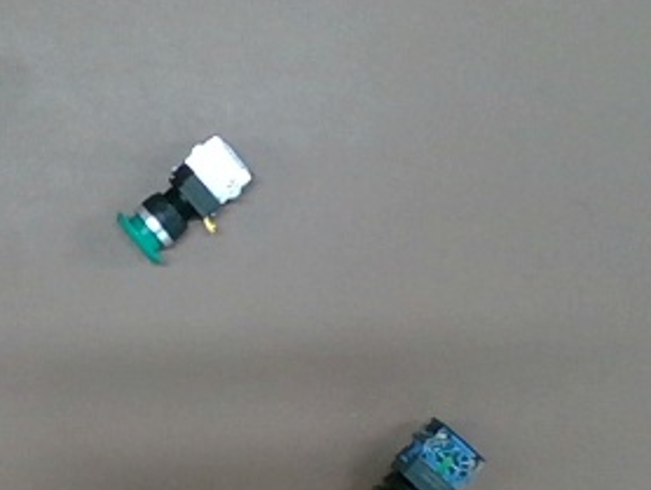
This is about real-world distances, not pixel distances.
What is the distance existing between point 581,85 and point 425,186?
10.8 cm

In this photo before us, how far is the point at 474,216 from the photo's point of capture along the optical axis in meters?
0.57

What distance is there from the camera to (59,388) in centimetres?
54.0

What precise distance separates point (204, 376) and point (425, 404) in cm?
13.8

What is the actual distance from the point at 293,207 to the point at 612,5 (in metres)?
0.22

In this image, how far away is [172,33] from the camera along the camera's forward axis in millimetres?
540

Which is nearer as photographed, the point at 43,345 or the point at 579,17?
the point at 43,345

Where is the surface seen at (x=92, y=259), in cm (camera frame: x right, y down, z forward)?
(-14.2, 0.8, 54.0)

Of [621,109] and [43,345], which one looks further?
[621,109]

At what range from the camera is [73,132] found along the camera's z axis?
0.54 meters

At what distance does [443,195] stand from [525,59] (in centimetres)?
9.1

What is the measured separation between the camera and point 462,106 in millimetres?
567

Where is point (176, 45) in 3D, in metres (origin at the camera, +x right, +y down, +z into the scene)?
(-0.089, -0.117, 0.541)

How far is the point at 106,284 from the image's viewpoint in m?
0.54

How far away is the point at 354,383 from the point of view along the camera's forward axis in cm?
56.6

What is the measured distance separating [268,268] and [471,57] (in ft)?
0.56

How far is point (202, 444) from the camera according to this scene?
555 millimetres

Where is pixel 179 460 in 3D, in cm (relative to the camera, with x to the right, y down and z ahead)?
(-9.1, 13.5, 55.3)

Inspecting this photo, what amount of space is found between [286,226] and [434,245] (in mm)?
90

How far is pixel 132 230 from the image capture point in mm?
519
